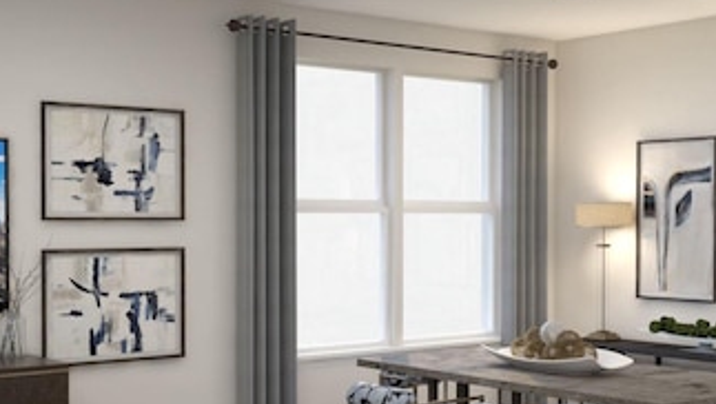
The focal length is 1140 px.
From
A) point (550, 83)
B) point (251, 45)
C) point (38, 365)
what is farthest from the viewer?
point (550, 83)

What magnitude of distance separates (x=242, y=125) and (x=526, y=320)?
2.53 meters

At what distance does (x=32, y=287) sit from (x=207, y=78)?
4.87 feet

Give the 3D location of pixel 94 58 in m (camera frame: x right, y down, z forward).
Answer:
(-1.35, -0.73, 5.84)

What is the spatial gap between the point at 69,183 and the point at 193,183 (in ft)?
2.36

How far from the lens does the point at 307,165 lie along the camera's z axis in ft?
22.4

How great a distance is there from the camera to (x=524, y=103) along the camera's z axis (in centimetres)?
764

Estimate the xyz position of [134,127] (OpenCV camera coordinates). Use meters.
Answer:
(-1.17, -0.39, 5.96)

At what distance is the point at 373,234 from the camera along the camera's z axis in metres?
7.13

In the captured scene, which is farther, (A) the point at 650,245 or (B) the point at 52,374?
(A) the point at 650,245

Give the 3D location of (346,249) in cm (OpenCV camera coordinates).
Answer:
(-7, 29, 699)

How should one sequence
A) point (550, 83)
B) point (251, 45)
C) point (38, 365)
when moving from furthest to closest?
1. point (550, 83)
2. point (251, 45)
3. point (38, 365)

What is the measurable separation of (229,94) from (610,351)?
101 inches

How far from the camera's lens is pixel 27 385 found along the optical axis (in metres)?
5.17

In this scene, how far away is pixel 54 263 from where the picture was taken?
18.6 feet

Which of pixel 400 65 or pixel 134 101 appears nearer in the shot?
pixel 134 101

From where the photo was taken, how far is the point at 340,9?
6726 millimetres

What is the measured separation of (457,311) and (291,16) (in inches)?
90.2

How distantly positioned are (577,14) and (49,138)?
318cm

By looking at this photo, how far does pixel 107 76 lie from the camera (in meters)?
5.88

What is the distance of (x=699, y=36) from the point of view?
7072 mm

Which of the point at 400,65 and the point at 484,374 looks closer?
the point at 484,374

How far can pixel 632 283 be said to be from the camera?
24.5ft
